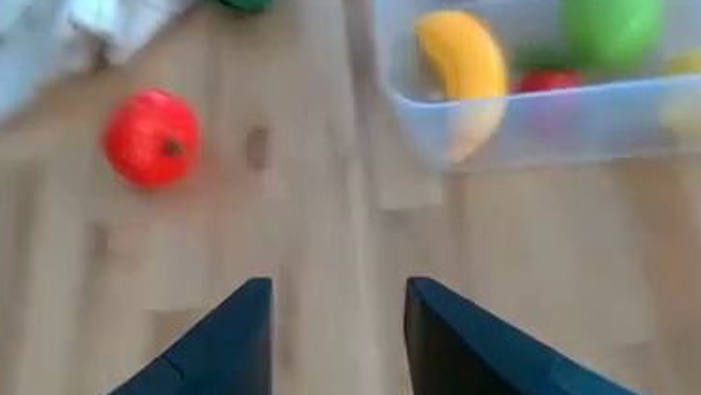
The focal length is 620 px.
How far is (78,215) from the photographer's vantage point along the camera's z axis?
386 mm

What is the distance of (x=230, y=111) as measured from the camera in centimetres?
40.6

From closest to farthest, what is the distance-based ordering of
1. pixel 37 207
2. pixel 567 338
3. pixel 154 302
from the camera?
pixel 567 338 → pixel 154 302 → pixel 37 207

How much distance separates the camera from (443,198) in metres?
0.353

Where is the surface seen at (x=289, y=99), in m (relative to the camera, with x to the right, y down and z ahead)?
(-0.041, -0.064, 0.402)

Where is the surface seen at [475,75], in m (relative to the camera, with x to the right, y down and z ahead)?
(0.068, -0.068, 0.348)

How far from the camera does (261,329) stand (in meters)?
0.084

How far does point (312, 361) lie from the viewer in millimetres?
322

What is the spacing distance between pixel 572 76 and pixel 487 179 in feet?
0.235

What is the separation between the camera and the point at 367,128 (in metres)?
0.383

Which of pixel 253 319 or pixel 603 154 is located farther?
pixel 603 154

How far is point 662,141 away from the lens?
33.7 cm

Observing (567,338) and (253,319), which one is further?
(567,338)

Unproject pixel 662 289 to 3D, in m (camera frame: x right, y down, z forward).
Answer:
(0.150, 0.045, 0.314)

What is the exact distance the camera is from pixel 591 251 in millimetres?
328

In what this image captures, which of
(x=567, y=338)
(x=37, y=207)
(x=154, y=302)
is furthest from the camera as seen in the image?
(x=37, y=207)

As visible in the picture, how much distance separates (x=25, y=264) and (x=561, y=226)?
32.3cm

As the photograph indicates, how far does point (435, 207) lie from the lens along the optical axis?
1.153ft

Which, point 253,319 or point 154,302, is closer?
point 253,319

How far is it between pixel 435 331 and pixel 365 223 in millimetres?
266

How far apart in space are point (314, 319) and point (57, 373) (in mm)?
154

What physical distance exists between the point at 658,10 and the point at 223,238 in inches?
10.67

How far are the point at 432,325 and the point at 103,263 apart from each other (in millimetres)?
324
